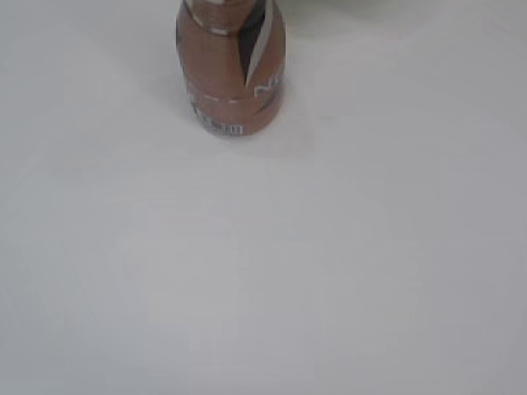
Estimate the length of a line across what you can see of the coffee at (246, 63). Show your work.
True size ≈ 5.4 cm
Endpoints: (180, 63), (285, 63)
Size in pixels = 285 - 180 = 105 px
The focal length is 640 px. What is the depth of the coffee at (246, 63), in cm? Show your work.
Distance from the camera = focal length * true size / size in pixels = 640 * 5.4 / 105 = 32.9 cm
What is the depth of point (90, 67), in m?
0.399
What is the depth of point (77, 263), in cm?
37.5
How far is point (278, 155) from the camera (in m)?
0.399
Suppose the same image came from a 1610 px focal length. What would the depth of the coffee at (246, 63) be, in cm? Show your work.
Distance from the camera = focal length * true size / size in pixels = 1610 * 5.4 / 105 = 82.8 cm
